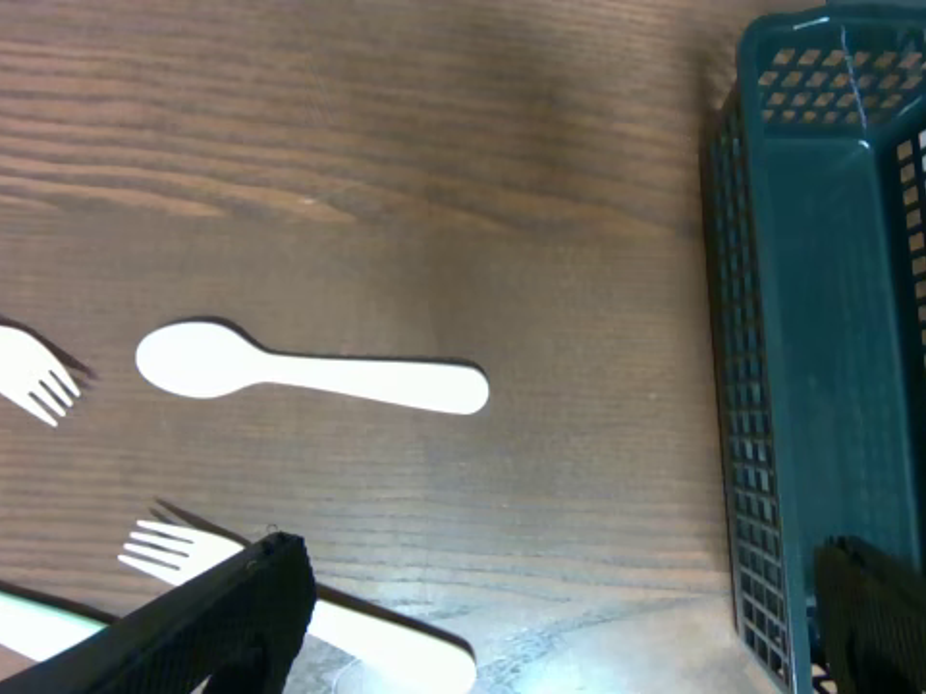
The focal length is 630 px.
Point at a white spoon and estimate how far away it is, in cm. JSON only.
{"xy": [197, 359], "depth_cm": 28.7}
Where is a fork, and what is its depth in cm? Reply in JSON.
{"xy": [8, 359], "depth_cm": 27.5}
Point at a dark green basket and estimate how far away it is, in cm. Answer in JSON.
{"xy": [896, 411], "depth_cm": 32.8}
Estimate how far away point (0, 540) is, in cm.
26.9
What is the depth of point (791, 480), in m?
0.229
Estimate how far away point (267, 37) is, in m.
0.310
